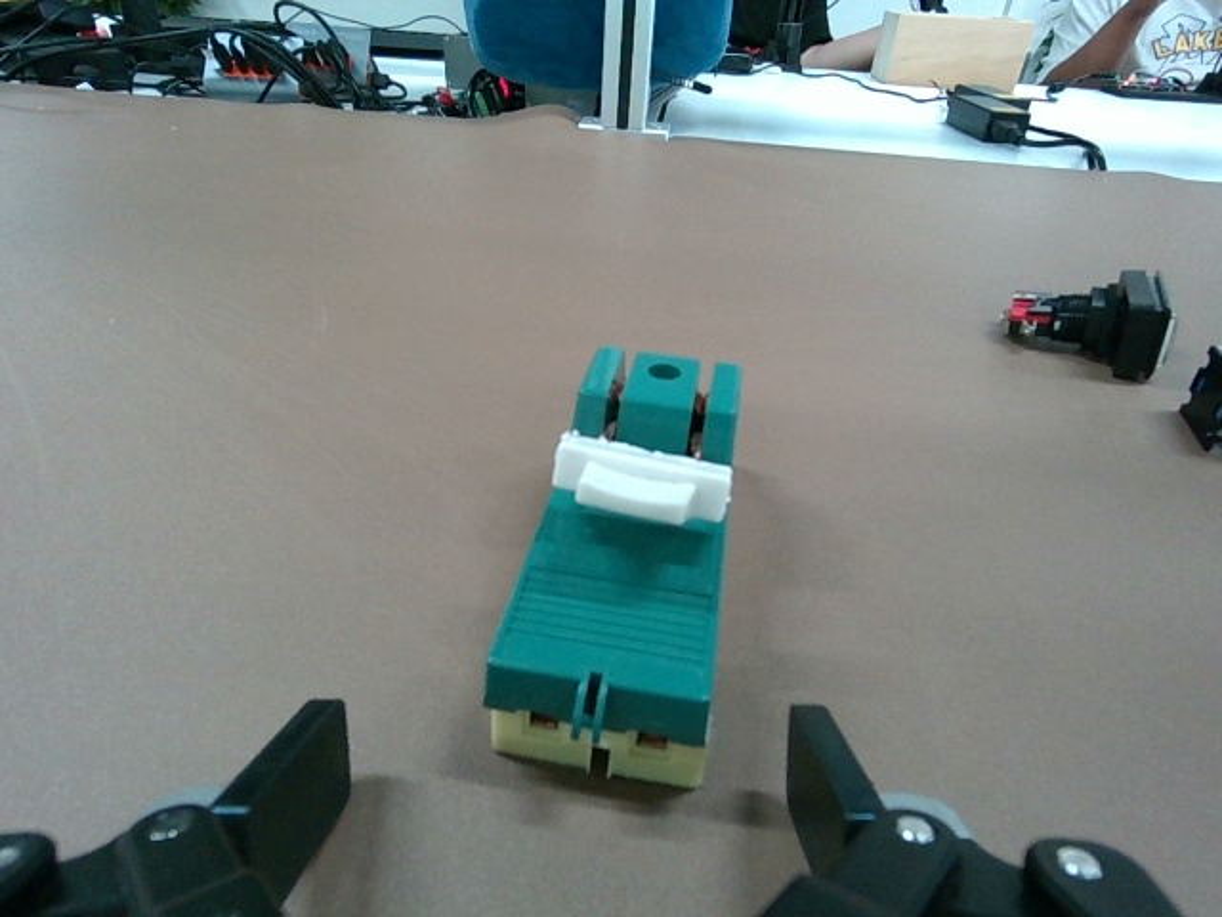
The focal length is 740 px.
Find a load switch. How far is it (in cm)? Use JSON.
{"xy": [615, 572], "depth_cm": 15.8}
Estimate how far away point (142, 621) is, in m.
0.178
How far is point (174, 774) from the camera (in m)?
0.146
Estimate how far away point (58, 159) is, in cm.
50.4
